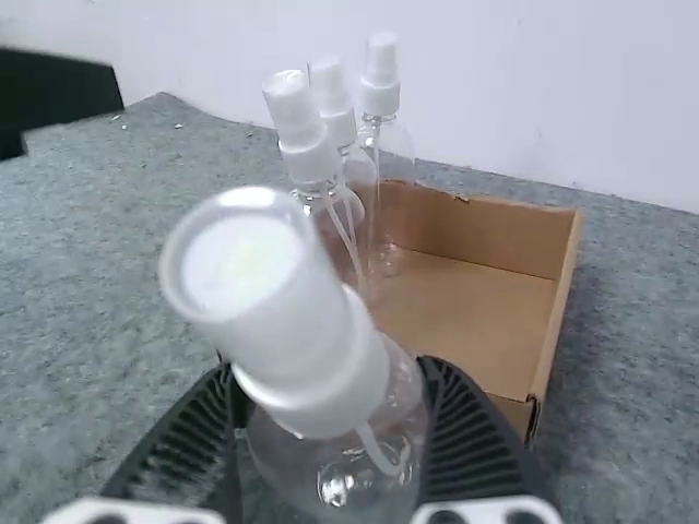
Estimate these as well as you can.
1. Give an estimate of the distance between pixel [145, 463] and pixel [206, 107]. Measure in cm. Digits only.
62.2
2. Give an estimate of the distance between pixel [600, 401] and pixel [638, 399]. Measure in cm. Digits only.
1.9
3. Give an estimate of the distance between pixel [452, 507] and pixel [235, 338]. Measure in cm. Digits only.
4.6
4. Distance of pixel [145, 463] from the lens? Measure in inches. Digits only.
3.3
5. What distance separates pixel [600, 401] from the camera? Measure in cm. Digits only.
24.3
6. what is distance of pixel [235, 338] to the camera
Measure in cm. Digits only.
8.0
